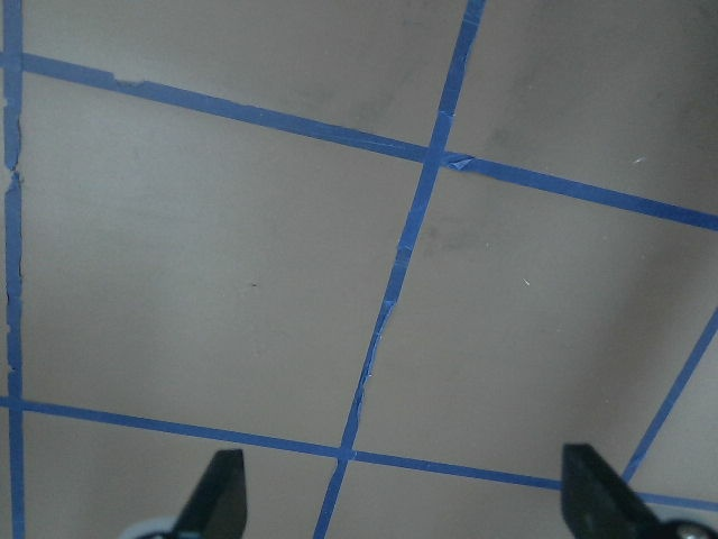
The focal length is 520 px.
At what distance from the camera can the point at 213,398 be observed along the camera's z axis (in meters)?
0.380

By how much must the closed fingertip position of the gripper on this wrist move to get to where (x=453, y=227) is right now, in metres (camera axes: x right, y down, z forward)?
(0.048, -0.086, 0.177)

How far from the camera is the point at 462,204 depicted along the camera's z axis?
33.1 centimetres

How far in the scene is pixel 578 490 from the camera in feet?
0.438

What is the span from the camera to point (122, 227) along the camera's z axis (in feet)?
1.066

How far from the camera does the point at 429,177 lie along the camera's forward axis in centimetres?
32.3

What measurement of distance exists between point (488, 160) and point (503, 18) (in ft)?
0.258

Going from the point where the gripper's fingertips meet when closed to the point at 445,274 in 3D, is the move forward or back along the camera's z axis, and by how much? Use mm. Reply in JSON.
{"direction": "forward", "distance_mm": 190}

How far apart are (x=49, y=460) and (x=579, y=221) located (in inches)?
16.65

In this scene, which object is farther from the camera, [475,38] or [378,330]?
[378,330]

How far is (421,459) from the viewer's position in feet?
1.358

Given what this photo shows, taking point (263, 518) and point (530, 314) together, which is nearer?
point (530, 314)

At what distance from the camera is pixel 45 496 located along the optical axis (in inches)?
16.14

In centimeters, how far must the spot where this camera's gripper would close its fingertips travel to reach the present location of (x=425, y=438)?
25.9

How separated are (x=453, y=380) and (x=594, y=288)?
11.8 centimetres

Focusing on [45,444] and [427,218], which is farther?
[45,444]

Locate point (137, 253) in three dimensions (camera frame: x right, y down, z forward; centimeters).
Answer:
(-14.2, -1.2, 33.2)

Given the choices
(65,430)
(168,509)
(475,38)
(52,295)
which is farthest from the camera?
(168,509)

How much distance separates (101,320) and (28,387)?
81 millimetres

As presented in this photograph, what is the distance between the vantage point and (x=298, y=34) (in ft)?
0.942

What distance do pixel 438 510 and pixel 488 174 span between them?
0.285 metres

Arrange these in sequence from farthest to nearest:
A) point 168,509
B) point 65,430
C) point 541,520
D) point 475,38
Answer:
point 541,520, point 168,509, point 65,430, point 475,38

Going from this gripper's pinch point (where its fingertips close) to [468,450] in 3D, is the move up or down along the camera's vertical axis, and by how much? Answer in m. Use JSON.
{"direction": "down", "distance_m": 0.084}

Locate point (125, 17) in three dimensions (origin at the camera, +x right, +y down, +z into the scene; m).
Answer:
(-0.127, -0.137, 0.279)

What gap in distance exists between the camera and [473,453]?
414 millimetres

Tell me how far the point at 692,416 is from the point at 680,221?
170 millimetres

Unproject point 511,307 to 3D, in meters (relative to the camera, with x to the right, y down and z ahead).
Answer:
(0.105, 0.025, 0.363)
